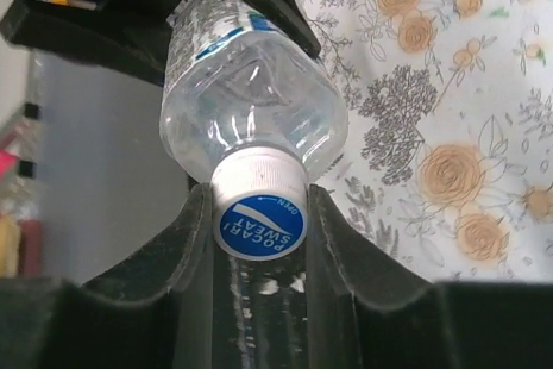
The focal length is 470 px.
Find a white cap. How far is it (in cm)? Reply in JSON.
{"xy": [258, 181], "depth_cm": 13.1}
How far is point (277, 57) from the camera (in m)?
0.161
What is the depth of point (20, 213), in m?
0.749
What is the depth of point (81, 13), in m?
0.208
